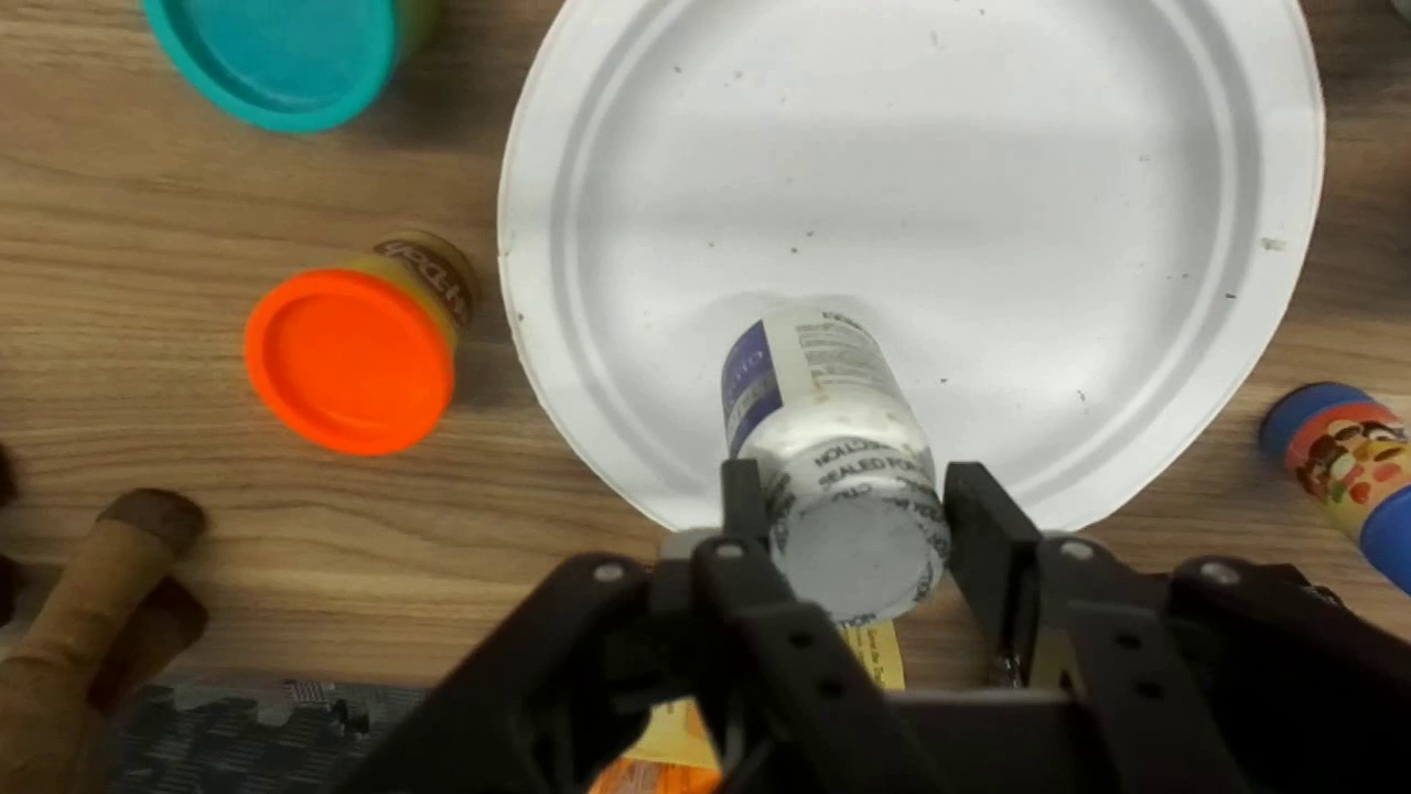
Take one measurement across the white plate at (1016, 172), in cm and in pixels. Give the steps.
Physical size ≈ 21.8 cm
Edges: (501, 264), (1300, 264)
Apparent size = 1300 - 501 = 799 px
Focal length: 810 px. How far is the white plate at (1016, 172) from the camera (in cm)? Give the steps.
Depth = focal length * physical size / apparent size = 810 * 21.8 / 799 = 22.1 cm
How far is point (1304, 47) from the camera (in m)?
0.191
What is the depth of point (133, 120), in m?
0.230
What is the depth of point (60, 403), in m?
0.281
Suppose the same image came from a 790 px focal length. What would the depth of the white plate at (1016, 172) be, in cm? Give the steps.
Depth = focal length * physical size / apparent size = 790 * 21.8 / 799 = 21.6 cm
